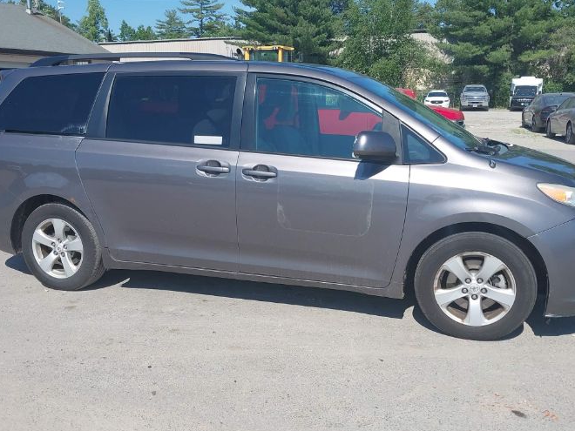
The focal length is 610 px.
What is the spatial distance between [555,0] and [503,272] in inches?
2130

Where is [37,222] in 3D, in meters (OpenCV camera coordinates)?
(-2.14, 0.06, 5.21)

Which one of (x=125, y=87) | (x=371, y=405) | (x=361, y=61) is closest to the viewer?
(x=371, y=405)

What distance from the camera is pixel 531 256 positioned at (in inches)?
166

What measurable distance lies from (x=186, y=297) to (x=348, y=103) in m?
2.11

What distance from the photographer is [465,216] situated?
13.6ft

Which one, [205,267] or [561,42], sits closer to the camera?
[205,267]

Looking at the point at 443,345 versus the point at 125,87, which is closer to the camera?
the point at 443,345

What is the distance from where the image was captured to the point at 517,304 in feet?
13.7

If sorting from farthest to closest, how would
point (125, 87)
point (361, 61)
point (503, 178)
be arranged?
point (361, 61)
point (125, 87)
point (503, 178)

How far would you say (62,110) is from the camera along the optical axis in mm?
5193

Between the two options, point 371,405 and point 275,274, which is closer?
point 371,405

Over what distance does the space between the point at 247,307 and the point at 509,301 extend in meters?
1.99

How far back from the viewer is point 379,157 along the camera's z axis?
4.21 metres

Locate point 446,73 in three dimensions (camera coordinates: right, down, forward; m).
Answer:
(12.41, -11.08, 48.44)

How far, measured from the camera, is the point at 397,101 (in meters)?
4.66

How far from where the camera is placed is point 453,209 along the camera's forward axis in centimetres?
415

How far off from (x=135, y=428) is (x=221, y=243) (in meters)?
1.75

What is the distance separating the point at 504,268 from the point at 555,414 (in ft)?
3.50

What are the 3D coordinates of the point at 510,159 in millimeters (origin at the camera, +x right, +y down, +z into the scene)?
(1610, -402, 4478)

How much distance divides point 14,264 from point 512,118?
3076 cm

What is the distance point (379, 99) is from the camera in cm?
449

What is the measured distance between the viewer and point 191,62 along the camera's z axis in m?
4.93
